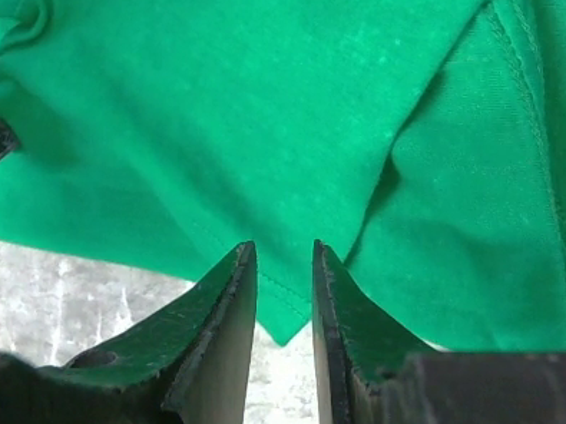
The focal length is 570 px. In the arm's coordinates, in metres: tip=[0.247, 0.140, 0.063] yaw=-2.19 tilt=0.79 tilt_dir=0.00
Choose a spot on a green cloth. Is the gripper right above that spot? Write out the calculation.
Green cloth: pixel (262, 33)
Going straight down, the gripper lands at: (346, 219)
Gap right in the picture ≈ -0.033 m
Gap up in the picture ≈ 0.058 m
Picture right, in the arm's axes = (cos(yaw), sin(yaw)) = (cos(-2.19), sin(-2.19)) = (-0.580, -0.814)
Picture up, in the arm's axes = (-sin(yaw), cos(yaw)) = (0.814, -0.580)
Move = gap right × picture right + gap up × picture up = -0.033 × (-0.580, -0.814) + 0.058 × (0.814, -0.580) = (0.066, -0.007) m
Target = tip + move = (0.247, 0.140) + (0.066, -0.007) = (0.313, 0.133) m
Length of the move = √(0.066² + (-0.007)²) = 0.066 m
Lined up (within 0.02 m)? 0.066 ≥ 0.02, so no
